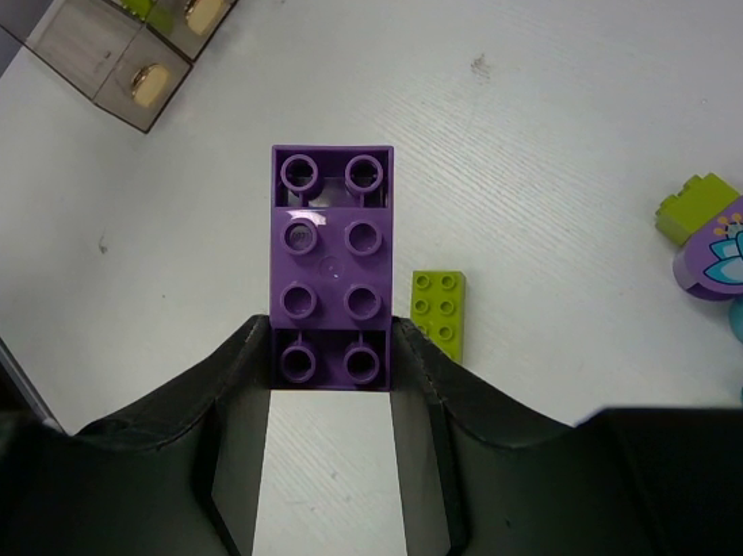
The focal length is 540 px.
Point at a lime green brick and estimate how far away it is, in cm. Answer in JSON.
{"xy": [684, 211], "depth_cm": 28.4}
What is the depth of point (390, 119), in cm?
40.0
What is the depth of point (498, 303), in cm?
34.1
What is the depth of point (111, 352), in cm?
45.5
